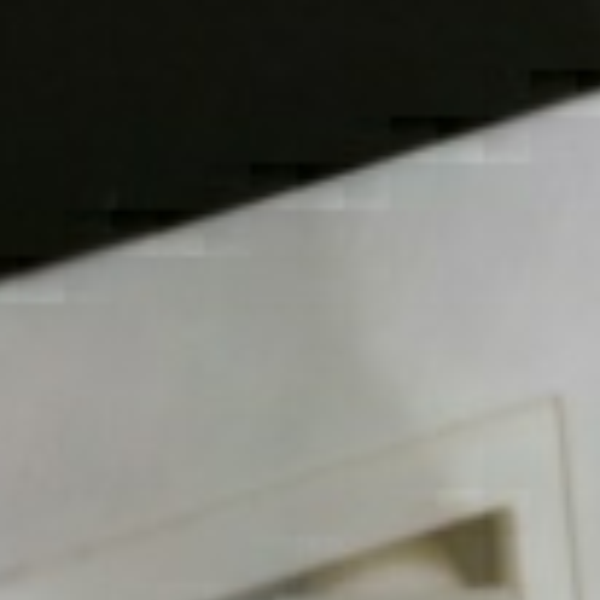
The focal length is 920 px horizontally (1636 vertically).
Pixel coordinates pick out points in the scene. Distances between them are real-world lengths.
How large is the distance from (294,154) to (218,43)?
0.049 ft

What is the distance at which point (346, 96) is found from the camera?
14.3 cm

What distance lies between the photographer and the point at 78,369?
0.387 ft

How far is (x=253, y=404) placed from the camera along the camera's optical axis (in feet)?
0.38

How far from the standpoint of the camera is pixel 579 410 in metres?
0.12

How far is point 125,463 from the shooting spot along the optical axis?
118 mm

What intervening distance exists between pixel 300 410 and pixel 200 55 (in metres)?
0.04

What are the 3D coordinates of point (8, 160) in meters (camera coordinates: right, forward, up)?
(-0.045, 0.146, 0.012)

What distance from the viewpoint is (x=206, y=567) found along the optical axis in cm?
11.8

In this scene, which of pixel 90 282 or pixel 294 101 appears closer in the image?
pixel 90 282

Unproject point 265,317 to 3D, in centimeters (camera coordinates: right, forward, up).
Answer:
(-0.4, 11.6, -0.1)

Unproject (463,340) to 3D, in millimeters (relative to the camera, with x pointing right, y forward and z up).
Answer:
(21, 115, -3)

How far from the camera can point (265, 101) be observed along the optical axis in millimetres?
143

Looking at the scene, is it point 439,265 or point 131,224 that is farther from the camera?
point 131,224

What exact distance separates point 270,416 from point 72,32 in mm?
52

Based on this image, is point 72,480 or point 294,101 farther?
point 294,101

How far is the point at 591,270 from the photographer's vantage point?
11.4cm

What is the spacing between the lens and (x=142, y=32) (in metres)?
0.14

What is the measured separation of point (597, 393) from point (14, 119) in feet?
0.29

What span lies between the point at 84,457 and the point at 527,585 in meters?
0.06
